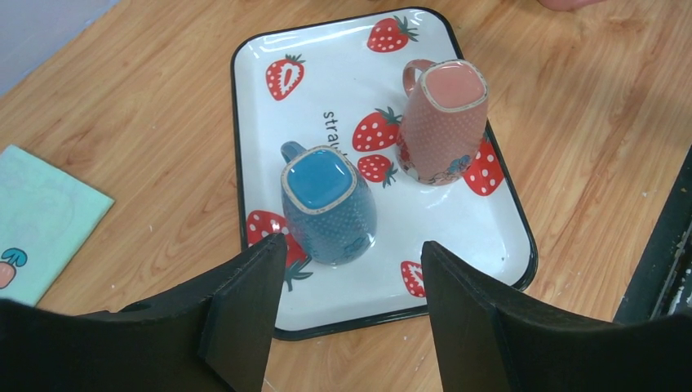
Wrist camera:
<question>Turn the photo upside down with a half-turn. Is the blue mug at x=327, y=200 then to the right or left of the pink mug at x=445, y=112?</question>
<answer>Right</answer>
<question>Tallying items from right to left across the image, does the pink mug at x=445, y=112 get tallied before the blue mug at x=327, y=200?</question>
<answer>Yes</answer>
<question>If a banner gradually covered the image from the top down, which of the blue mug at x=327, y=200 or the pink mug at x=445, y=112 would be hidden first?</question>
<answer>The pink mug</answer>
